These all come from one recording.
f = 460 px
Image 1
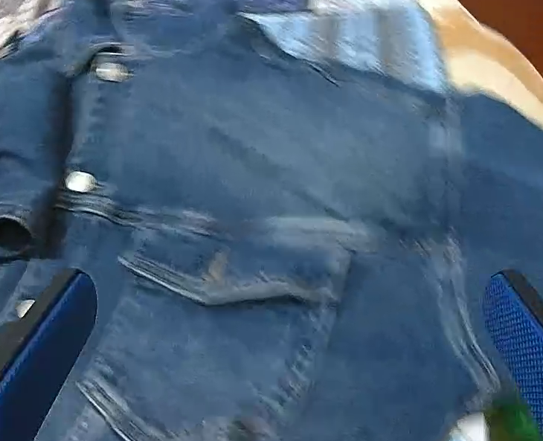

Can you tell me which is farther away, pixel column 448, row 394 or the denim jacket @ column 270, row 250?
Looks like the denim jacket @ column 270, row 250.
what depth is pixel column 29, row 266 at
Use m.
Maybe 0.292 m.
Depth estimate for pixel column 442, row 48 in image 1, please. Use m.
It's roughly 0.362 m from the lens.
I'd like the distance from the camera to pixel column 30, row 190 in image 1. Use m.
0.294 m, roughly.
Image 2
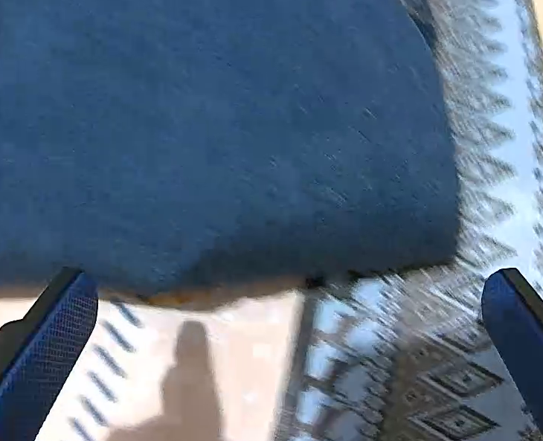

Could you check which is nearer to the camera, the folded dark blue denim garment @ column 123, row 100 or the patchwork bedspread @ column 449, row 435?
The patchwork bedspread is closest.
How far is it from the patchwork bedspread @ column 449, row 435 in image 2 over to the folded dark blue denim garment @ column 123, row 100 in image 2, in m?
The distance is about 0.163 m.
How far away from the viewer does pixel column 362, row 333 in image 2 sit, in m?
Somewhere near 0.147 m.
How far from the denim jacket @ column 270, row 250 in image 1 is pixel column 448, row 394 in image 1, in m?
~0.130 m
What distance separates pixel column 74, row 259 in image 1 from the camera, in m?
Approximately 0.290 m.
